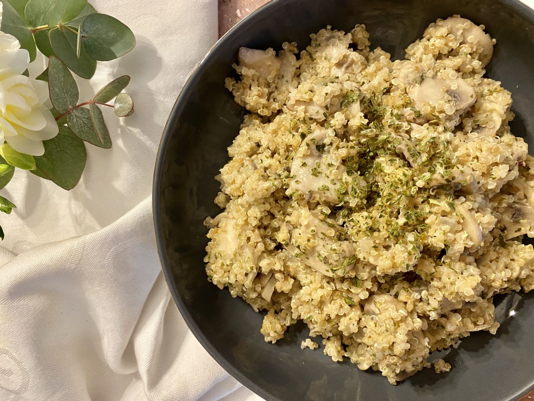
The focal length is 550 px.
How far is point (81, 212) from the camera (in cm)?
30.6
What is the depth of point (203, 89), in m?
0.259
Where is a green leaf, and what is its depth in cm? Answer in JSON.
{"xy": [62, 159], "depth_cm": 28.2}
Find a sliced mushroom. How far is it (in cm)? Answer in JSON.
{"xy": [313, 169], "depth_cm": 24.8}
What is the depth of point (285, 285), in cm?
25.9
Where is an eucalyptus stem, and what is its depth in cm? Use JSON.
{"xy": [79, 106], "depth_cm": 27.9}
